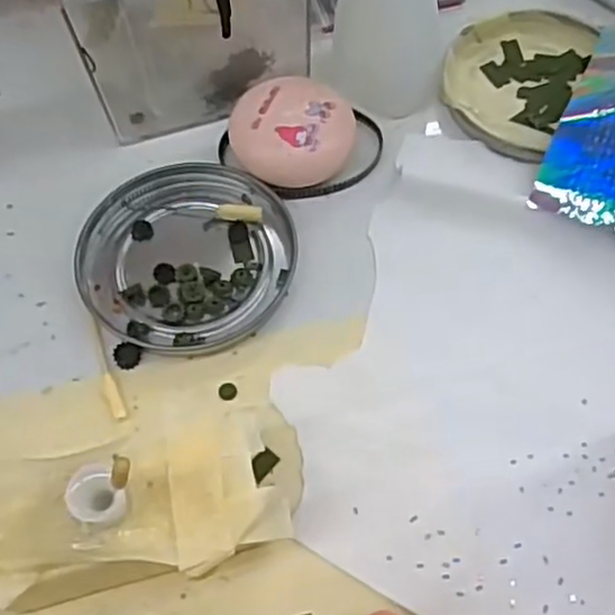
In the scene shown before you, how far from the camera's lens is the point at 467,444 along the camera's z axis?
0.798ft

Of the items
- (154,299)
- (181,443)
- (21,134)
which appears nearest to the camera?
(181,443)

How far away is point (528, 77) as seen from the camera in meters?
0.32

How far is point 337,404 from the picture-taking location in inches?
9.88

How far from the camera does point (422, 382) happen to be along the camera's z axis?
0.25 m

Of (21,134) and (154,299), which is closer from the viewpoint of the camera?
(154,299)

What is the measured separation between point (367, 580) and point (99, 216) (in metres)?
0.16

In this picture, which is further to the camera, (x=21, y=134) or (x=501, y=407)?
(x=21, y=134)

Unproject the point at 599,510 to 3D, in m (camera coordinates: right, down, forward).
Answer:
(0.093, 0.064, 0.231)

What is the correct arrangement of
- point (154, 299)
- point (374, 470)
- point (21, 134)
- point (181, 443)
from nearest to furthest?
point (181, 443) → point (374, 470) → point (154, 299) → point (21, 134)

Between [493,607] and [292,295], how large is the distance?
12.5 cm

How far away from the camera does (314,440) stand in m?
0.24

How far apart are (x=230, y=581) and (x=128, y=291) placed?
0.361 ft

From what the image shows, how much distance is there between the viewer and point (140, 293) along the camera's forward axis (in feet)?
0.89

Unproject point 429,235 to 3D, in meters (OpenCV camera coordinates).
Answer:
(0.046, -0.027, 0.277)

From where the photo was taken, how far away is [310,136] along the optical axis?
0.28 m

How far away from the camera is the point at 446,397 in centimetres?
25.0

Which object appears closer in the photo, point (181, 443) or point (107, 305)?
point (181, 443)

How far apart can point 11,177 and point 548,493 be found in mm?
237

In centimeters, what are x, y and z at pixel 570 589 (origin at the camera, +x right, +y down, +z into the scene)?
(8.0, 8.5, 22.0)

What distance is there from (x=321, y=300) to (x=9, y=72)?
0.599 ft

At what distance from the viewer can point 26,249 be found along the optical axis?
0.29m

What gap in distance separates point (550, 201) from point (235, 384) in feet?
0.45
